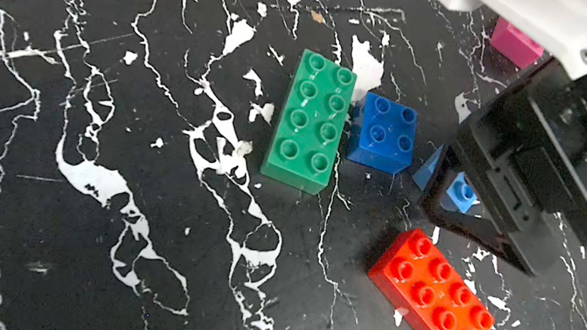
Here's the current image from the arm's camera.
**Question:** Would the blue brick at pixel [384, 126] make it through a 70 millimeters-wide passage?
**Answer:** Yes

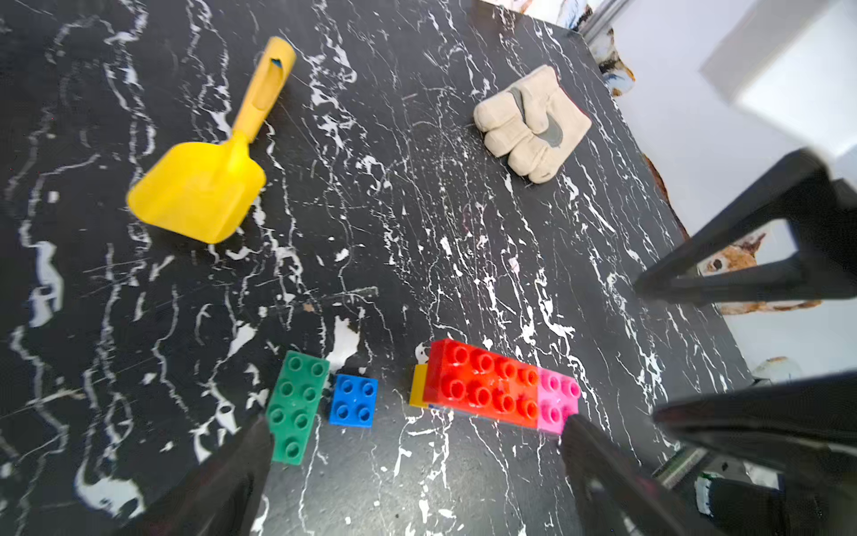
**Question:** Would the green lego brick at pixel [293, 406] make it through a 20 millimeters-wide passage?
**Answer:** No

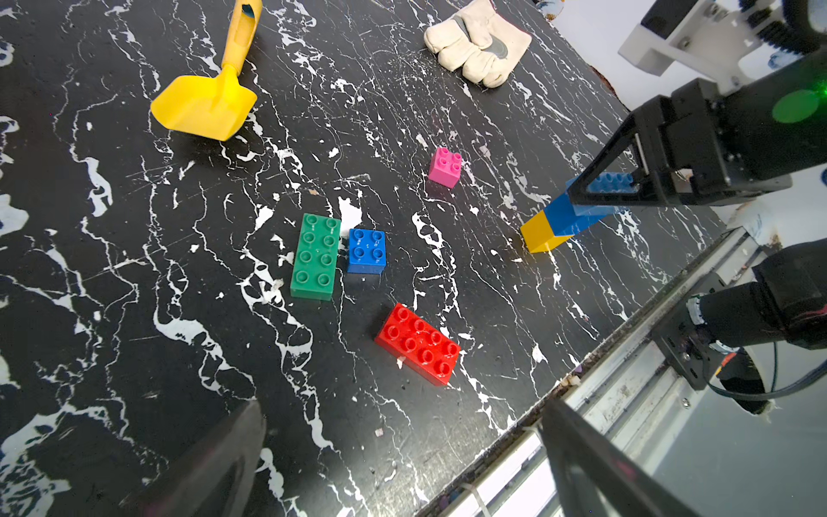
**Question:** Would the small pink brick at pixel [446, 162] make it through a 71 millimeters-wide passage?
**Answer:** Yes

